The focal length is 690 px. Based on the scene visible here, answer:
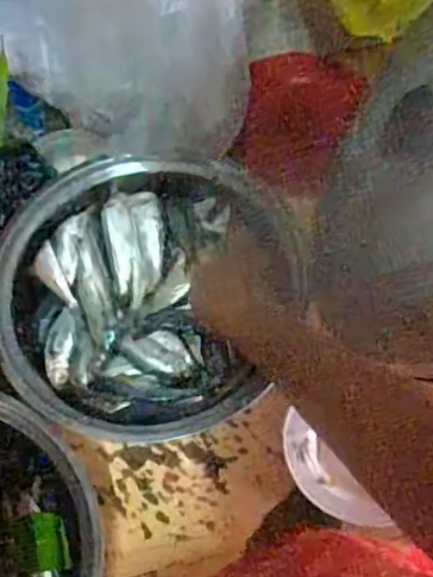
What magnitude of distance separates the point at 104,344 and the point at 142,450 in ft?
0.316

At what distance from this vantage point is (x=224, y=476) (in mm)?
555

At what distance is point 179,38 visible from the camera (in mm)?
457

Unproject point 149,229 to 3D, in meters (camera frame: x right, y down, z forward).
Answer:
(-0.058, -0.048, 0.600)

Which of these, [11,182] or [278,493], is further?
[11,182]

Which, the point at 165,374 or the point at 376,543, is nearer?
the point at 376,543

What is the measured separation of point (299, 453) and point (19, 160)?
0.370 meters

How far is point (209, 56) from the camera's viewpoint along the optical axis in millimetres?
469

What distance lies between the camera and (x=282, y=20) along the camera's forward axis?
73.9 centimetres

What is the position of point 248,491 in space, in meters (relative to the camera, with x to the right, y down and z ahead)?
(0.026, 0.167, 0.546)

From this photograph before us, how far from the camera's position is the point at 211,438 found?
1.879ft

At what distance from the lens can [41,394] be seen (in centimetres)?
53.0

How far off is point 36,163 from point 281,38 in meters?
0.285

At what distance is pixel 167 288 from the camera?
0.584 m

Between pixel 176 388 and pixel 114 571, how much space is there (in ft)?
0.507

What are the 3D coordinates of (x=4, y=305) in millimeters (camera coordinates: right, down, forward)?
(-172, 15, 556)

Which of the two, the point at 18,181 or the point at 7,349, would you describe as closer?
the point at 7,349

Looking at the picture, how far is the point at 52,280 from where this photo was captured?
58.1 centimetres

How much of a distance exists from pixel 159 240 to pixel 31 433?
20.0 cm

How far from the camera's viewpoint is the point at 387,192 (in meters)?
0.513

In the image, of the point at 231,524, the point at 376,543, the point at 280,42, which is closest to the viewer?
the point at 376,543

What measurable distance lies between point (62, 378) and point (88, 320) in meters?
0.054

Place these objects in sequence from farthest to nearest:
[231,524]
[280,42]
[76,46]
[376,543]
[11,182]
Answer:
[280,42] > [11,182] > [231,524] > [76,46] > [376,543]
